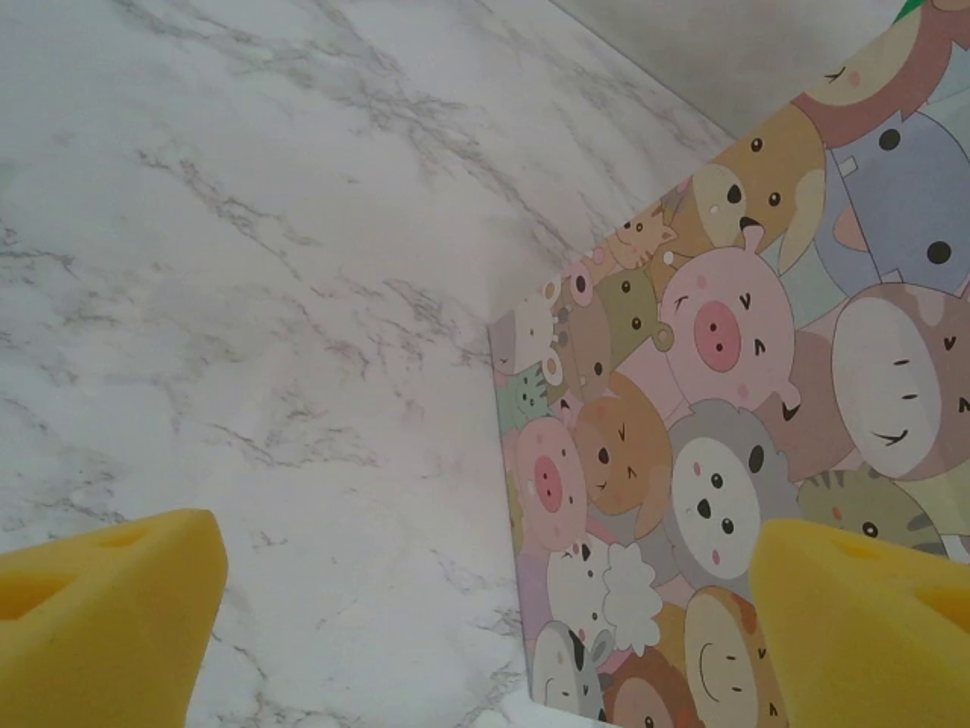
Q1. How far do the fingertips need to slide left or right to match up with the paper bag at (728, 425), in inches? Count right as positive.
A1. 3.4

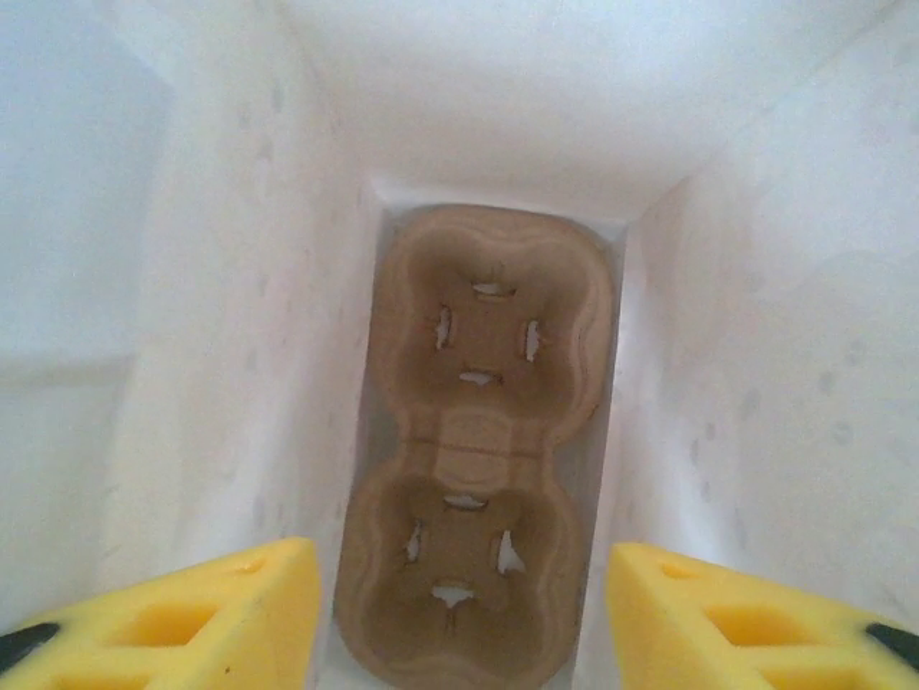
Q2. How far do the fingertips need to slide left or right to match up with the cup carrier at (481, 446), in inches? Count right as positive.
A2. 0.3

